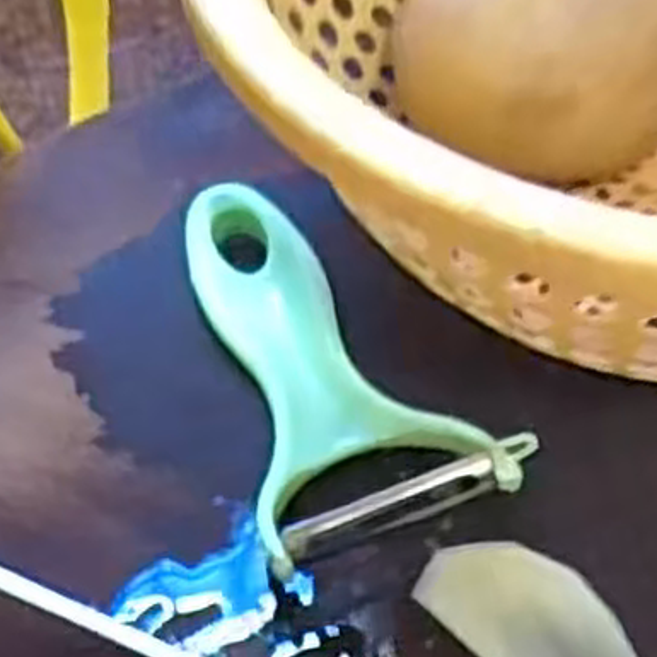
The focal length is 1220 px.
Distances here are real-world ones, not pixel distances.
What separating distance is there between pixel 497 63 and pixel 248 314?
3.41 inches

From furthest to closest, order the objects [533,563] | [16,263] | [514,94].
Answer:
[16,263]
[514,94]
[533,563]

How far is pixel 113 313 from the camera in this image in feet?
1.089

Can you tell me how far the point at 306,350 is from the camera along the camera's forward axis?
309 mm

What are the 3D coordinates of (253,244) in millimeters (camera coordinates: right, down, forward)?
(-20, -22, 339)

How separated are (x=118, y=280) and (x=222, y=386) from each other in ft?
0.159

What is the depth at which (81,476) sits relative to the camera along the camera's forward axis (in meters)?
0.295

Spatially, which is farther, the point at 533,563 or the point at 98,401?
the point at 98,401

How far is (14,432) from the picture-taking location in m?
0.304

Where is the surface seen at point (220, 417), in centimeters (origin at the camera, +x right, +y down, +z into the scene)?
(-2.7, 2.3, 30.8)

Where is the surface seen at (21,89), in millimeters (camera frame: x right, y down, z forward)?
(-111, -85, 457)

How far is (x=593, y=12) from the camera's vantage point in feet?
0.964

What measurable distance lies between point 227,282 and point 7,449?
0.233ft

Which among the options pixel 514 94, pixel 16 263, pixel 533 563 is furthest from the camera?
pixel 16 263

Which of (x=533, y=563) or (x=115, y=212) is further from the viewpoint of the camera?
(x=115, y=212)

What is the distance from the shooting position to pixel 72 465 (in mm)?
299

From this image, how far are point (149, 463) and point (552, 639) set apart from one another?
107 mm

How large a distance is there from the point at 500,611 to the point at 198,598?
0.224 feet

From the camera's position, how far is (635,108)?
307 millimetres

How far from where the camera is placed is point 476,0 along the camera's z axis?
1.005 ft

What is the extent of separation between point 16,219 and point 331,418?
0.409 feet

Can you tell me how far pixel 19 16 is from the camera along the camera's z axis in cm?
48.9
